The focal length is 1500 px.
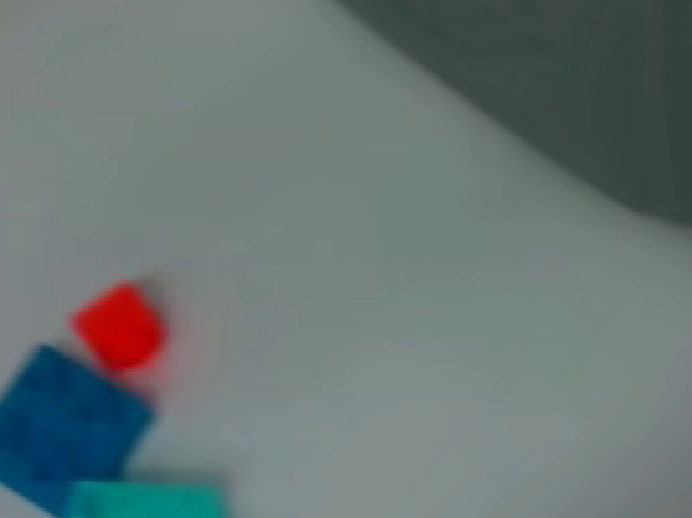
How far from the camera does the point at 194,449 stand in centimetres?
33.1

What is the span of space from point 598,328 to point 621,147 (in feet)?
0.149

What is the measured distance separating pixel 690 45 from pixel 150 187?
0.158 meters

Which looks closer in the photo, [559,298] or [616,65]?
[616,65]

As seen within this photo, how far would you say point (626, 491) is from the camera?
304 mm

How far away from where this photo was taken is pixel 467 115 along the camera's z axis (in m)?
0.352

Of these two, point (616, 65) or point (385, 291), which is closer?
point (616, 65)

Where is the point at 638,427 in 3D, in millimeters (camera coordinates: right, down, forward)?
(60, 35, 309)

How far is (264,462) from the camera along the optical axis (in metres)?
0.326

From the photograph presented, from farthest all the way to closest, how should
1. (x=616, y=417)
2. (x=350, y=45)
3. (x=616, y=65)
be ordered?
1. (x=350, y=45)
2. (x=616, y=417)
3. (x=616, y=65)

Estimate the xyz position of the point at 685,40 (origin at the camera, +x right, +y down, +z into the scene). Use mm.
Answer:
(56, -36, 248)

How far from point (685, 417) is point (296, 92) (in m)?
0.125

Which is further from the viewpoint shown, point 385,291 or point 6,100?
point 6,100

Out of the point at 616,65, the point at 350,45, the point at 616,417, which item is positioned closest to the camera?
the point at 616,65

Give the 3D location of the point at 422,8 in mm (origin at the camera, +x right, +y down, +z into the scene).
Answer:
(16, -53, 317)

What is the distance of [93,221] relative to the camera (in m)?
0.365

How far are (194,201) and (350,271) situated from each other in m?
0.045

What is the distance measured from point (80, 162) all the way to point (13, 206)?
0.065 feet

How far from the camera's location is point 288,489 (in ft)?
1.056

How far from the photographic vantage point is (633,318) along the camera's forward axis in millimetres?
320

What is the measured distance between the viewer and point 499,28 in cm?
29.1

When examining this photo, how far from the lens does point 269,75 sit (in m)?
0.372

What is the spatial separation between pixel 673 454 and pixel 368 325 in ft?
0.237
